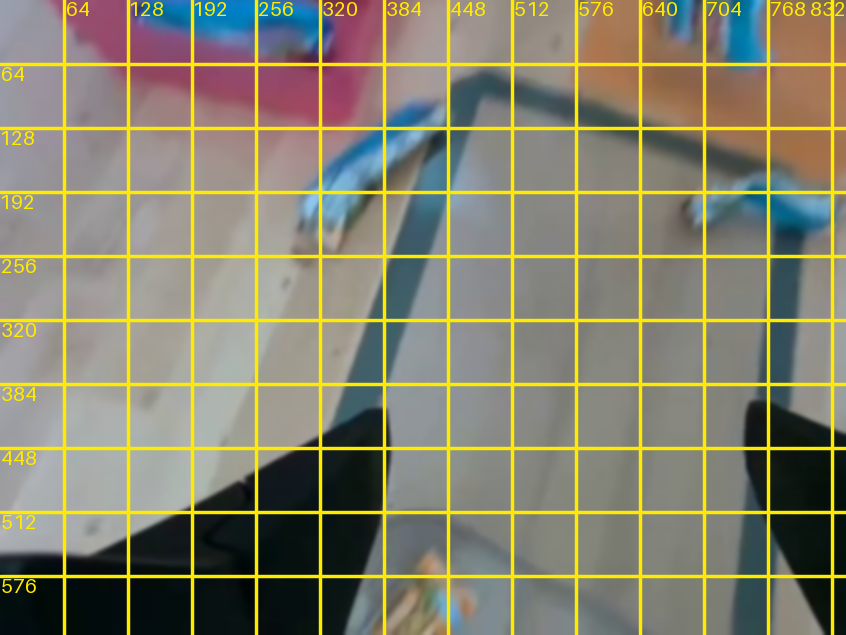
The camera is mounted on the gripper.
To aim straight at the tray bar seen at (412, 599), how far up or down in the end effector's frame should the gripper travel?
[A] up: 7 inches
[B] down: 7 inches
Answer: B
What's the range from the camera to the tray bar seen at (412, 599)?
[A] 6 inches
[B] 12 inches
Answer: B
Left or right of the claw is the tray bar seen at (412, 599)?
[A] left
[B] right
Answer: A
